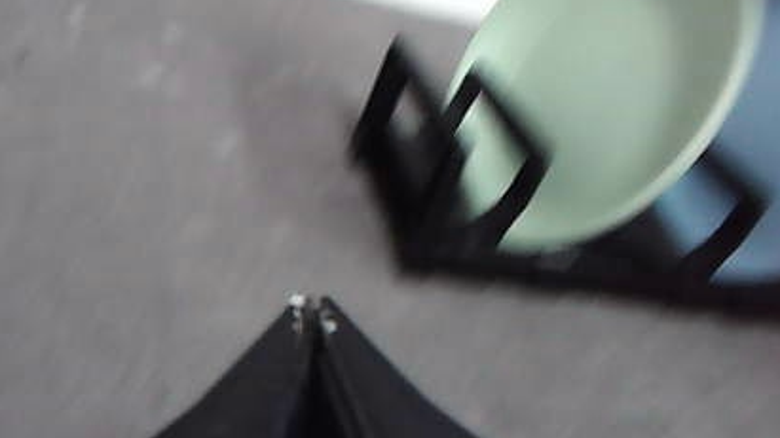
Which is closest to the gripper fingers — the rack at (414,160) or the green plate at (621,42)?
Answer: It would be the rack.
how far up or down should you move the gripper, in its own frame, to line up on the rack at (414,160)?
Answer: The up/down move of the end effector in its own frame that lines it up with the rack at (414,160) is 95 mm down.
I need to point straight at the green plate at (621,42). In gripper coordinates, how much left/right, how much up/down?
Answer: You'd move 173 mm to the right and 39 mm down.
